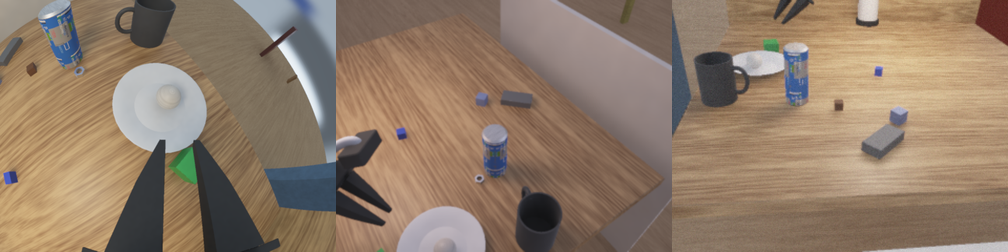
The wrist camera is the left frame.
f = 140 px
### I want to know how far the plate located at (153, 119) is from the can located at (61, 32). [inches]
8.3

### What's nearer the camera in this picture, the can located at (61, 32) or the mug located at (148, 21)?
can

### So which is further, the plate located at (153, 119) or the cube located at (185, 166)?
plate

